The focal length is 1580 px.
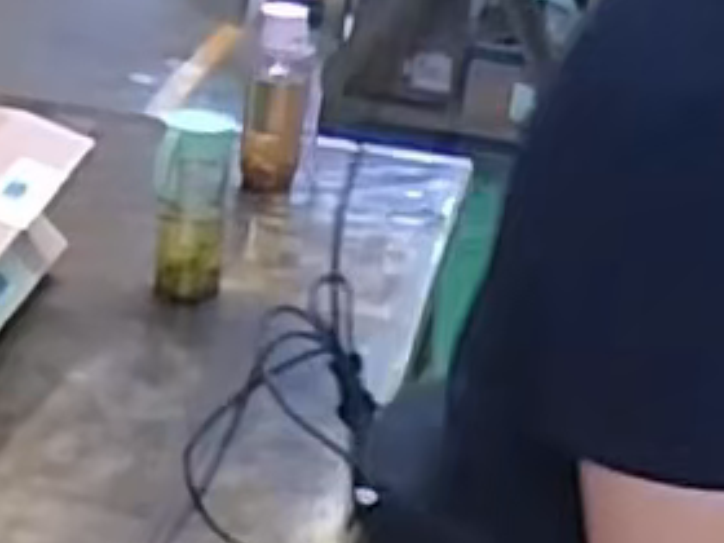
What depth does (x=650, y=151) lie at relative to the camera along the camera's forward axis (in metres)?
0.788

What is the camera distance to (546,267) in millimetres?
817

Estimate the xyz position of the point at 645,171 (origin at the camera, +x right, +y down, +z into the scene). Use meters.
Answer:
(0.136, -0.047, 0.789)

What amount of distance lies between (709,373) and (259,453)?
1.753 feet

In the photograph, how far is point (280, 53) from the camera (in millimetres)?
1798

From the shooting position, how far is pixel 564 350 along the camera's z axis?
0.813 metres

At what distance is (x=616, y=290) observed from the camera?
0.799m

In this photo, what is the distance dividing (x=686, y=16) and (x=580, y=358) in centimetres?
17.2

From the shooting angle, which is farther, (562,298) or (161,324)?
(161,324)

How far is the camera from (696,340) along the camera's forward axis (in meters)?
0.781

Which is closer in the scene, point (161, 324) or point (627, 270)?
point (627, 270)

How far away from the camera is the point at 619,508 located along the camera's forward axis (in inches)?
29.43

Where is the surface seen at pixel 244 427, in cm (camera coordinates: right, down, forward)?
(-9.5, 12.6, 126.9)

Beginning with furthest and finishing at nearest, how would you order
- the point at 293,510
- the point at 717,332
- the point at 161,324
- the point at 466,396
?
the point at 161,324
the point at 293,510
the point at 466,396
the point at 717,332

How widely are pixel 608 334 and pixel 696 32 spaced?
150mm

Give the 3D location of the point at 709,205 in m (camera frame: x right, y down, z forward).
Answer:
(0.163, -0.030, 0.774)

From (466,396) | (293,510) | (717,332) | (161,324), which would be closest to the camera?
(717,332)

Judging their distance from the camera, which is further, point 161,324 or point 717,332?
point 161,324

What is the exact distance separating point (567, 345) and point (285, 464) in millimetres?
467

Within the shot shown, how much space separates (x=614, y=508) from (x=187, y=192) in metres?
0.821

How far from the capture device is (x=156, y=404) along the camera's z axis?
129.9cm

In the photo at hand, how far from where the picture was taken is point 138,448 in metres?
1.238

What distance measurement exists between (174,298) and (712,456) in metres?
0.818
